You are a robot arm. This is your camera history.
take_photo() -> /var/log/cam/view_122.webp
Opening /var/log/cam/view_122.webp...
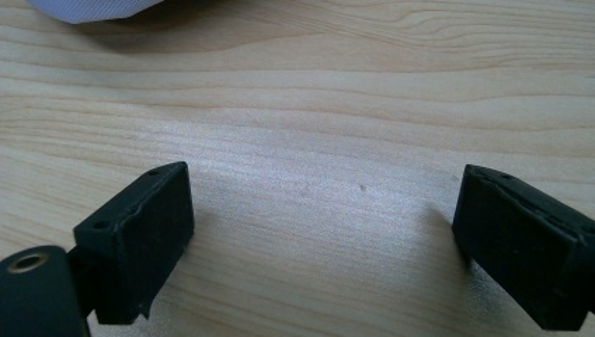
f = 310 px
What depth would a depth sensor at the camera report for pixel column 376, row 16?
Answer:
Roughly 14.5 cm
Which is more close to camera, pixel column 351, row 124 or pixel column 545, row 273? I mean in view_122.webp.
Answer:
Pixel column 545, row 273
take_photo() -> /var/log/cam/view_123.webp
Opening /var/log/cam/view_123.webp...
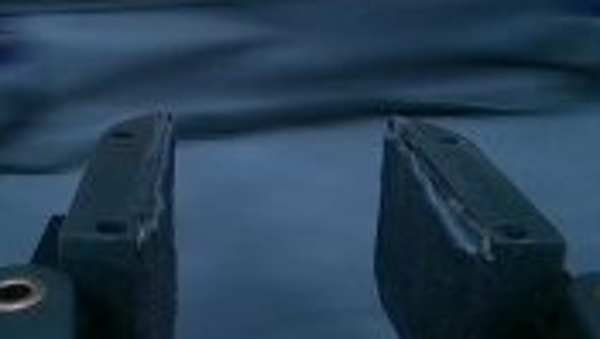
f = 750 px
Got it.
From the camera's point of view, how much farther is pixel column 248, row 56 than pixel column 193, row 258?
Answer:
Roughly 4.1 cm
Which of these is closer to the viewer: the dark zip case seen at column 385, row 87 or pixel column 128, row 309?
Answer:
Pixel column 128, row 309
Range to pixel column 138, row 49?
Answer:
Roughly 22.9 cm
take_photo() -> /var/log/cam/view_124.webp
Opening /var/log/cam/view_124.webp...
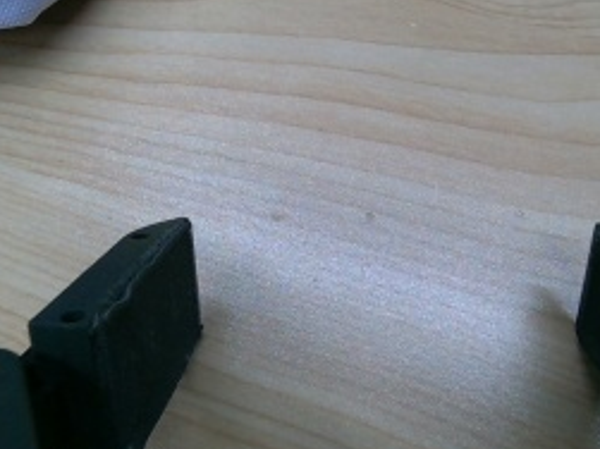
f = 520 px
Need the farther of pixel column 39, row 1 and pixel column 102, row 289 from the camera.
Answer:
Pixel column 39, row 1
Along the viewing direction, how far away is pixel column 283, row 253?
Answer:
Roughly 11.1 cm
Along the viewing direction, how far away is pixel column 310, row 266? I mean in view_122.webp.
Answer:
Roughly 9.4 cm
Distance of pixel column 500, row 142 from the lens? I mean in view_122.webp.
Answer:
Roughly 11.4 cm
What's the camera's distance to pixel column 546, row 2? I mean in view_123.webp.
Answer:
Roughly 24.7 cm
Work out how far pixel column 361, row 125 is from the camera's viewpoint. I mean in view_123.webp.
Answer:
Roughly 22.3 cm
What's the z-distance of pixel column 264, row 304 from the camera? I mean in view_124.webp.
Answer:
Roughly 10.6 cm
